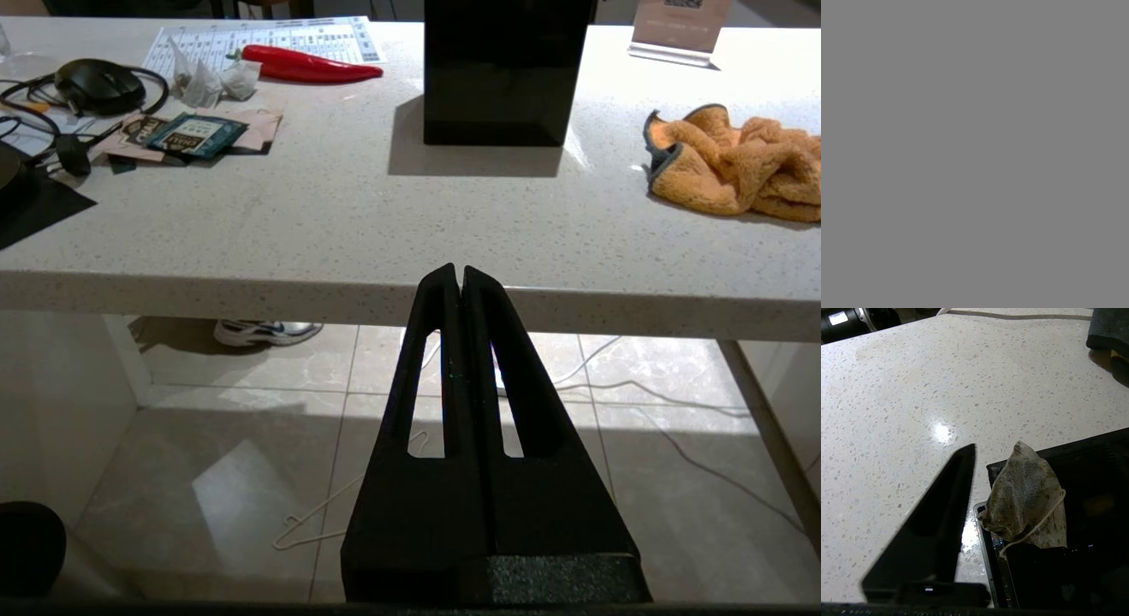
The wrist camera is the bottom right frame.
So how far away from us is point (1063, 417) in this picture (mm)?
244
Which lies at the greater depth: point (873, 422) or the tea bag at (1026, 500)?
point (873, 422)
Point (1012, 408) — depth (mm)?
258
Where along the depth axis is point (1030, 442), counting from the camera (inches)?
9
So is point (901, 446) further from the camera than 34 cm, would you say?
no
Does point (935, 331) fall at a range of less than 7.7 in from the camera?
no
